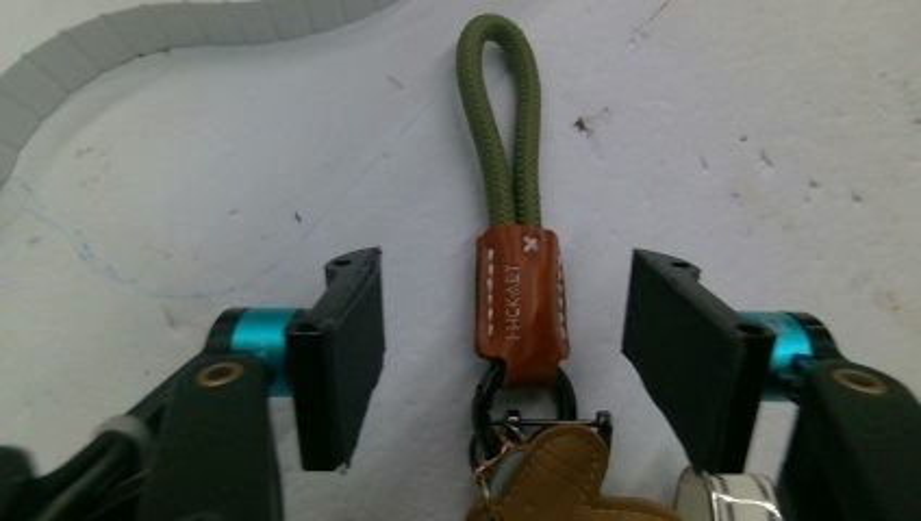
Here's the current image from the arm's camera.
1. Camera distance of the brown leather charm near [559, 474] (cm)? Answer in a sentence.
From where the picture was taken, the brown leather charm near [559, 474] is about 10.4 centimetres away.
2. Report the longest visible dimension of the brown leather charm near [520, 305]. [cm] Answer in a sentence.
The longest visible dimension of the brown leather charm near [520, 305] is 3.9 centimetres.
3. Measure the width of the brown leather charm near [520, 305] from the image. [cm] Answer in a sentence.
The brown leather charm near [520, 305] has a width of 2.2 centimetres.
